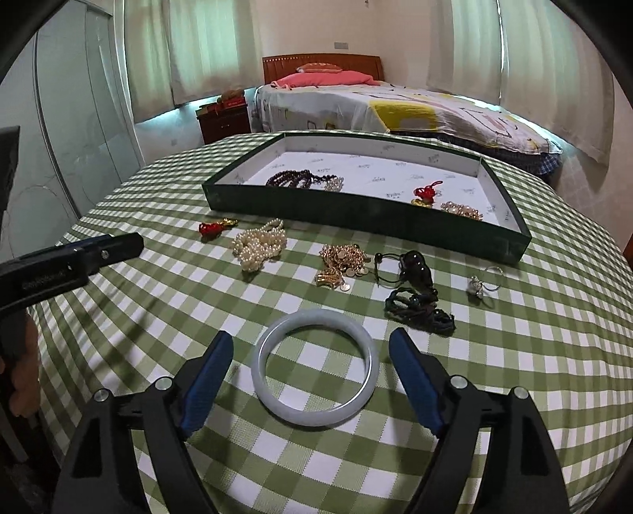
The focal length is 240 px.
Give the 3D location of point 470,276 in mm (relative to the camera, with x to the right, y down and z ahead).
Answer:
(127, 4, 162)

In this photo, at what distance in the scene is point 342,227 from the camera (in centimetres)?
21.4

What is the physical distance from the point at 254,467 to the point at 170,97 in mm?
2600

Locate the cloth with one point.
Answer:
[514,356]

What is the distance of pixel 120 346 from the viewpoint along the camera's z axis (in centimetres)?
13.8

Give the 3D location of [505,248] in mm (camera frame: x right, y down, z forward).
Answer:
(168, -20, 158)

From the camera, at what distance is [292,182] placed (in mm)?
274

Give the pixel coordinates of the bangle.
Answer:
[315,368]

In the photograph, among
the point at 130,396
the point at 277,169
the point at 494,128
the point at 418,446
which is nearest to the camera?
the point at 130,396

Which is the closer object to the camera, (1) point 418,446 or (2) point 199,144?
(1) point 418,446

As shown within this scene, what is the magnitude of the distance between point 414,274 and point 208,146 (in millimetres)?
588

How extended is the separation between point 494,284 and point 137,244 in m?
0.27

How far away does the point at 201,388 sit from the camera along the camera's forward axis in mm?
74

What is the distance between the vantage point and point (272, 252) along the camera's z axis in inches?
7.49

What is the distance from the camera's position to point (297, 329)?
14.6 centimetres

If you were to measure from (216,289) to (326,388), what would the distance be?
10.9cm

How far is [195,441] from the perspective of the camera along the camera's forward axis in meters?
0.10

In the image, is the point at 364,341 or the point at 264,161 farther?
the point at 264,161

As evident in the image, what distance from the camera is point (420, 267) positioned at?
157 millimetres
